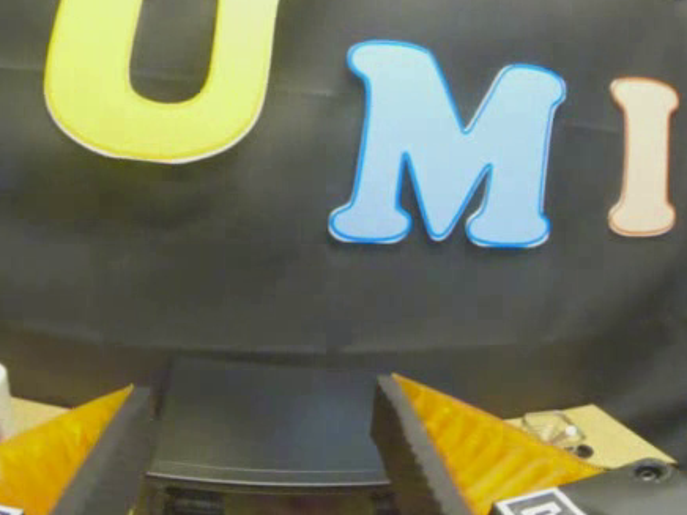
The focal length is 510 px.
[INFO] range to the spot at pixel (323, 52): 64.3 cm.
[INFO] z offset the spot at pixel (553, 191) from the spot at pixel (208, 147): 15.1 cm.
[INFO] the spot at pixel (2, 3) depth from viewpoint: 50.2 cm.
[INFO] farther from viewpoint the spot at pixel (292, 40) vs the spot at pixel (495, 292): The spot at pixel (495, 292).
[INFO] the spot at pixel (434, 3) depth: 66.3 cm.
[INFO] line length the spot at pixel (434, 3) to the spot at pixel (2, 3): 65.0 cm.
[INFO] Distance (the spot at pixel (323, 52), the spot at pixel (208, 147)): 22.2 cm.
